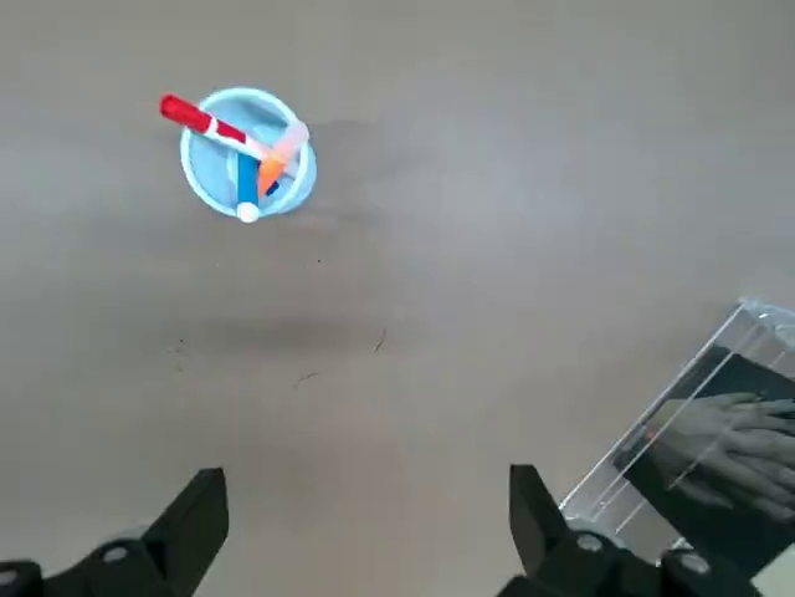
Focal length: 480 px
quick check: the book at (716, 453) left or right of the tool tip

right

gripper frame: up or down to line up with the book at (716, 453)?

down

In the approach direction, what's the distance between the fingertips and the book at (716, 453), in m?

about 0.258 metres

